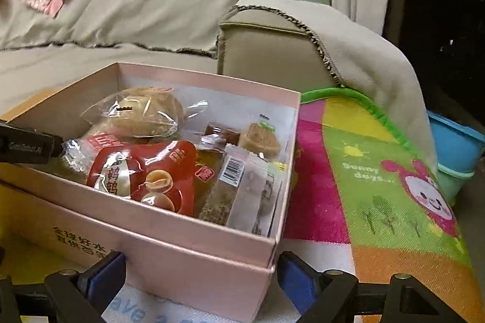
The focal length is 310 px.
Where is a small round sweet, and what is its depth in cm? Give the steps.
Pixel: (261, 140)
Edge pixels: (245, 128), (280, 145)
Span in the image = √((280 − 245)² + (145 − 128)²) = 39 px
Actual span ≈ 3.4 cm
Depth = focal length × actual span / span in the image = 310 × 3.4 / 39 = 27.0 cm
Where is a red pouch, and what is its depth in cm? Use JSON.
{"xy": [151, 172], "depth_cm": 18.1}
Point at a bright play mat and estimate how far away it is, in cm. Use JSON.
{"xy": [385, 192], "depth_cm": 26.6}
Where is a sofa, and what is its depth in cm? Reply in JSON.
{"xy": [121, 16], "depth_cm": 90.1}
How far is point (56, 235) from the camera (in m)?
0.171
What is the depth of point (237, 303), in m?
0.152
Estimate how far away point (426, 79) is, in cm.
68.6
